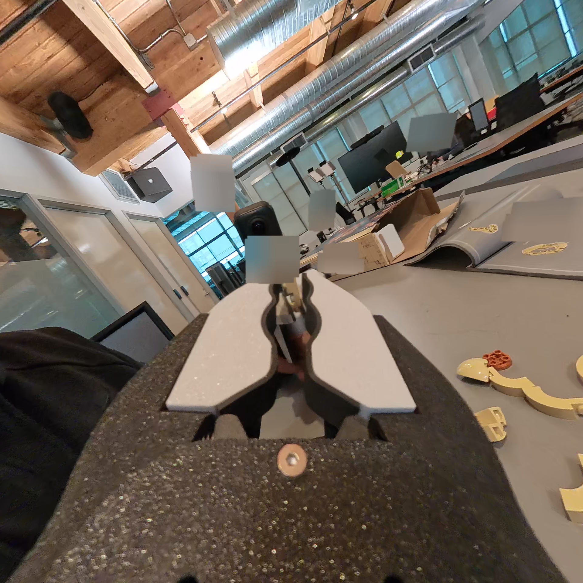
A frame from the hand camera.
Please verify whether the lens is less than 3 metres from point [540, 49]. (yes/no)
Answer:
no
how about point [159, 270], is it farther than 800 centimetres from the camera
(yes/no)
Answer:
no
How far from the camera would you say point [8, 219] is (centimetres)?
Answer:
196.4 centimetres
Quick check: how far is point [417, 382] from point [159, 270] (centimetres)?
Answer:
361.9 centimetres
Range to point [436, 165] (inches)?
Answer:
121.5 inches
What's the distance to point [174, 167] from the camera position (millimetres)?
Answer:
4171 millimetres
